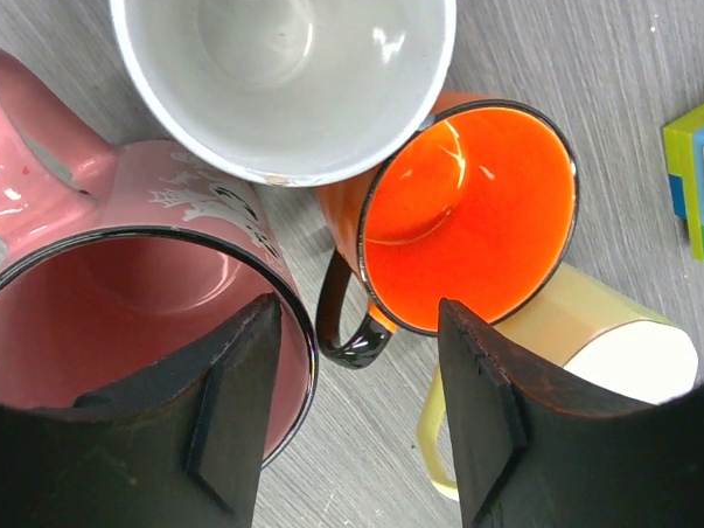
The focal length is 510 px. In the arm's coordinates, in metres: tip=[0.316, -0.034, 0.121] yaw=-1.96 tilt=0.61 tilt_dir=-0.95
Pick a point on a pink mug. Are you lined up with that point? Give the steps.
Pink mug: at (145, 252)
Where the gripper would land, going straight down: (282, 212)
Offset right in the picture ≈ -0.062 m
Offset up in the picture ≈ -0.006 m
Picture right, in the arm's axes = (cos(yaw), sin(yaw)) = (cos(-1.96), sin(-1.96)) = (-0.379, -0.925)
Picture up, in the arm's axes = (-sin(yaw), cos(yaw)) = (0.925, -0.379)
Move = offset right × picture right + offset up × picture up = -0.062 × (-0.379, -0.925) + (-0.006) × (0.925, -0.379) = (0.018, 0.060) m
Goal = tip + move = (0.316, -0.034) + (0.018, 0.060) = (0.334, 0.026) m
Length of the move = √(0.018² + 0.060²) = 0.063 m
Lined up (within 0.02 m)? 0.063 ≥ 0.02, so no
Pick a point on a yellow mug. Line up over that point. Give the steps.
Yellow mug: at (581, 324)
Where the gripper would land, going straight down: (282, 212)
Offset right in the picture ≈ 0.088 m
Offset up in the picture ≈ -0.021 m
Picture right, in the arm's axes = (cos(yaw), sin(yaw)) = (cos(-1.96), sin(-1.96)) = (-0.379, -0.925)
Picture up, in the arm's axes = (-sin(yaw), cos(yaw)) = (0.925, -0.379)
Move = offset right × picture right + offset up × picture up = 0.088 × (-0.379, -0.925) + (-0.021) × (0.925, -0.379) = (-0.053, -0.073) m
Goal = tip + move = (0.316, -0.034) + (-0.053, -0.073) = (0.263, -0.107) m
Length of the move = √((-0.053)² + (-0.073)²) = 0.090 m
Lined up already (within 0.02 m)? 0.090 ≥ 0.02, so no
